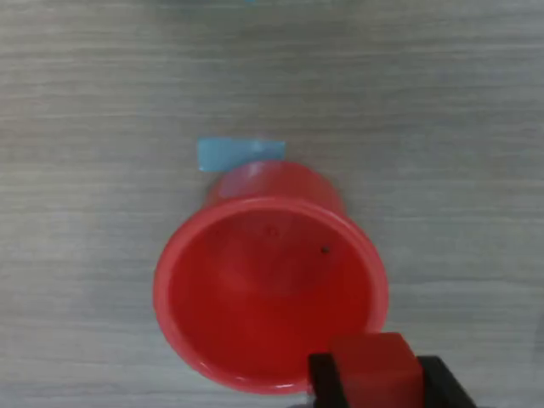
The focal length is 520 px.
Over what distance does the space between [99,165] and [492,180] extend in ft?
0.661

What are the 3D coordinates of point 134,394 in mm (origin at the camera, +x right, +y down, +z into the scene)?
(-85, 118, 326)

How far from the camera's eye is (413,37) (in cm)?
24.1

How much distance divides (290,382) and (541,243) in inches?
6.17

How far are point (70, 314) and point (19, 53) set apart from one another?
5.75 inches

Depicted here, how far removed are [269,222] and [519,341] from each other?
16.4 centimetres

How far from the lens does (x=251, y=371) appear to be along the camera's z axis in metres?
0.231

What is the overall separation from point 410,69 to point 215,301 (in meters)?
0.149

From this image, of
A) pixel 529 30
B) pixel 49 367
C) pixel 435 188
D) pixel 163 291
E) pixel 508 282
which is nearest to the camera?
pixel 163 291

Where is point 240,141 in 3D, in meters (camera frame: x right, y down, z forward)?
(-0.015, -0.032, 0.262)

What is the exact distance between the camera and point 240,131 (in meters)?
0.260

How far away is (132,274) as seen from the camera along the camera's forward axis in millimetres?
293

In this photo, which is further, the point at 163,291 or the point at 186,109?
the point at 186,109

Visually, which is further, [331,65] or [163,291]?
[331,65]

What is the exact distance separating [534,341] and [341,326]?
0.140m

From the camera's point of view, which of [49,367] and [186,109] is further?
[49,367]

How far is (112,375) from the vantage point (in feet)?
1.051

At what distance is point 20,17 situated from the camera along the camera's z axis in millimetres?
242

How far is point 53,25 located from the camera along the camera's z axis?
24.3 centimetres

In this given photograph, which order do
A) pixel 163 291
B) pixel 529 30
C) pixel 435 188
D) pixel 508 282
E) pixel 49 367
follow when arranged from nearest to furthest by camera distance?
pixel 163 291 → pixel 529 30 → pixel 435 188 → pixel 508 282 → pixel 49 367

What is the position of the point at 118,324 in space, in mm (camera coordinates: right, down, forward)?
(-89, 69, 306)

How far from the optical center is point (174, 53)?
0.809ft

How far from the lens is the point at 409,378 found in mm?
142
